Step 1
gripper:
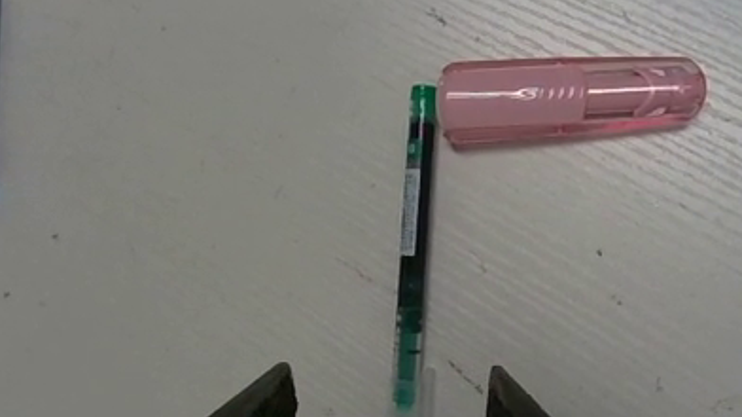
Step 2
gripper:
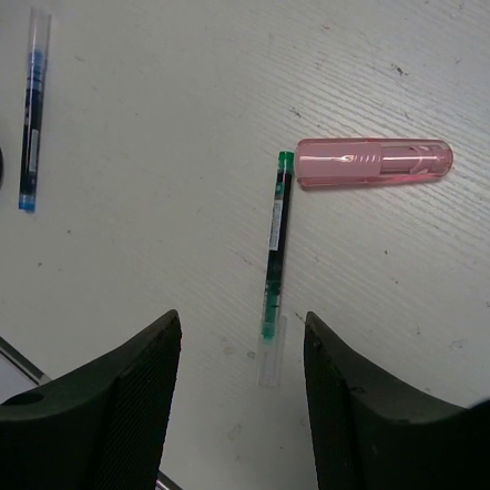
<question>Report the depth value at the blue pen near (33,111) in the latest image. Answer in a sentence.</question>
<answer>It's 30.9 cm away.</answer>
